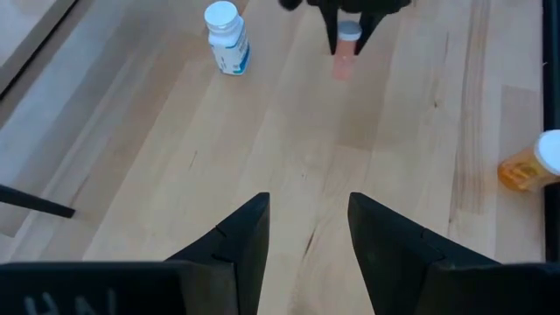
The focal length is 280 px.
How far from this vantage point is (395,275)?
2.65 inches

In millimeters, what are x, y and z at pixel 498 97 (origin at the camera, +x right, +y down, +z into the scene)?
(275, -80, 357)

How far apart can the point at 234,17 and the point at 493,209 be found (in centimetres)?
36.1

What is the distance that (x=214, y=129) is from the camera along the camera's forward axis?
1.210 ft

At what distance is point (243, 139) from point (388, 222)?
295 millimetres

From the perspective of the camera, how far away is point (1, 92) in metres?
0.402

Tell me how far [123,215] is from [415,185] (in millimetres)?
342

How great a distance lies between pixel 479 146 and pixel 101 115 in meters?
0.489

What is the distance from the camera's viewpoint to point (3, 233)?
335mm

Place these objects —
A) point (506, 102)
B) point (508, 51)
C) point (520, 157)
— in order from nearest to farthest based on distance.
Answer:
1. point (520, 157)
2. point (506, 102)
3. point (508, 51)

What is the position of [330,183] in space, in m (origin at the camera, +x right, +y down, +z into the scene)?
(0.055, 0.027, 0.330)

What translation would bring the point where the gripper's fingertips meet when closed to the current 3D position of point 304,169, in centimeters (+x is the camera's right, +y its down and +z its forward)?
(1.6, -0.8, 22.9)

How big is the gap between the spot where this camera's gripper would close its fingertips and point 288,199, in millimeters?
219

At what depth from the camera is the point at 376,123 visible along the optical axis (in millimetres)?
354

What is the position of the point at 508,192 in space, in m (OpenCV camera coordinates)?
(0.252, 0.037, 0.312)

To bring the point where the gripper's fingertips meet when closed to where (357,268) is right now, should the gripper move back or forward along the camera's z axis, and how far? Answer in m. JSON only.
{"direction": "forward", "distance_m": 0.185}

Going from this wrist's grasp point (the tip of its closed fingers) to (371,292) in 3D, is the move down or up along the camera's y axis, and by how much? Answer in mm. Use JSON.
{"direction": "down", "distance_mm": 20}

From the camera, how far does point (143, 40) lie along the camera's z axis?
1.429 feet

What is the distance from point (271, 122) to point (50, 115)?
0.315 m

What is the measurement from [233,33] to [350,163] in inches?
8.26

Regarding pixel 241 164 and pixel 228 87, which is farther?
pixel 228 87

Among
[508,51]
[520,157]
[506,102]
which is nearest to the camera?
[520,157]

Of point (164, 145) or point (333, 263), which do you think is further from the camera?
point (164, 145)

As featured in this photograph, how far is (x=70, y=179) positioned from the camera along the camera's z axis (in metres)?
0.356

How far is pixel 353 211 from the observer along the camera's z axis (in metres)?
0.096

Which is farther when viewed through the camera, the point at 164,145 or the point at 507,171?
the point at 164,145

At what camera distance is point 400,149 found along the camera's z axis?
0.339 meters
